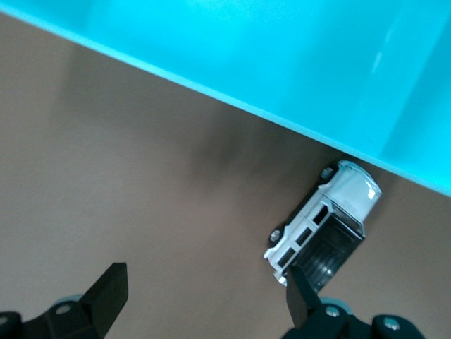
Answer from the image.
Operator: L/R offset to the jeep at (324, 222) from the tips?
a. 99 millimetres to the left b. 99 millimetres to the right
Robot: b
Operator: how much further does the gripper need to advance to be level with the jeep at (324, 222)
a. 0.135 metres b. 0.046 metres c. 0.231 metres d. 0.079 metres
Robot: d
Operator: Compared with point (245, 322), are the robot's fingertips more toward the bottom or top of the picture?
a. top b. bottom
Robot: a
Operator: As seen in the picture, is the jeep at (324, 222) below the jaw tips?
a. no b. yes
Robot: a
